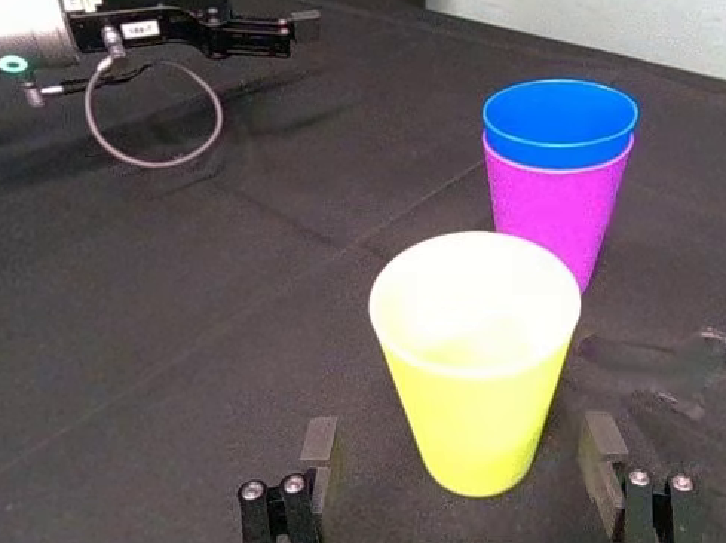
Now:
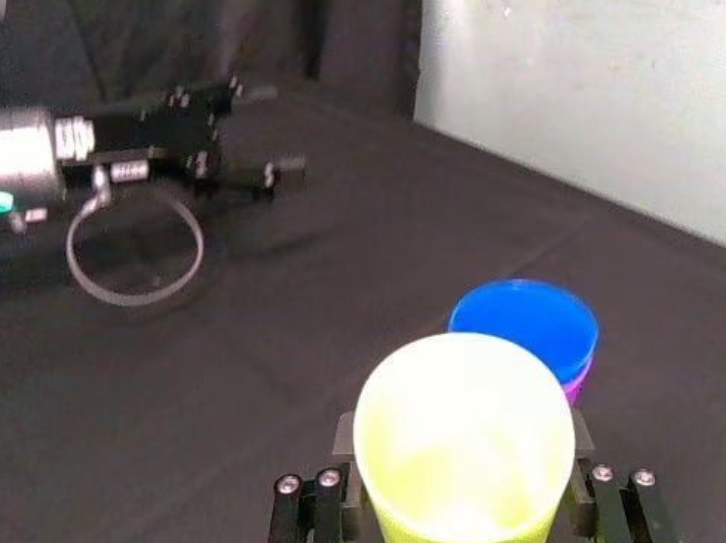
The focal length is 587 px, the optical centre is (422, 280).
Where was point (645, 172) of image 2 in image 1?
[670, 54]
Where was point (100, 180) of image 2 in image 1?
[111, 36]
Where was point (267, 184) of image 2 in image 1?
[282, 33]
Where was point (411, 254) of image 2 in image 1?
[434, 118]
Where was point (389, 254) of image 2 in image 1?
[411, 120]
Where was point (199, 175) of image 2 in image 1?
[211, 24]
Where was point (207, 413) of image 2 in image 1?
[239, 261]
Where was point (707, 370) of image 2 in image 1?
out of view
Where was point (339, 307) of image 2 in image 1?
[364, 167]
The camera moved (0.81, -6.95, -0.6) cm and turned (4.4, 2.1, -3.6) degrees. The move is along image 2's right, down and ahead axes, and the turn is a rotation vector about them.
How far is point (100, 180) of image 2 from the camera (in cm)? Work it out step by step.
In image 1: (111, 36)
Lens distortion: small
Without the rotation = (111, 36) rotated by (-4.4, -2.1, 3.6) degrees = (107, 64)
Parallax in y = 64 - 180 = -116 px
Pixels from centre = 64 - 280 = -216 px
Depth = (focal length * move down - pixels from centre * move ahead) / parallax = (587 * (-6.95) - (-216) * (-0.6)) / (-116) = (-4079.65 - 129.6) / (-116) = -4209.25 / (-116) = 36.3 cm
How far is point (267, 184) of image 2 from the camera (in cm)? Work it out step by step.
In image 1: (282, 33)
Lens distortion: small
Without the rotation = (282, 33) rotated by (-4.4, -2.1, 3.6) degrees = (278, 74)
Parallax in y = 74 - 184 = -110 px
Pixels from centre = 74 - 280 = -206 px
Depth = (focal length * move down - pixels from centre * move ahead) / parallax = (587 * (-6.95) - (-206) * (-0.6)) / (-110) = (-4079.65 - 123.6) / (-110) = -4203.25 / (-110) = 38.2 cm
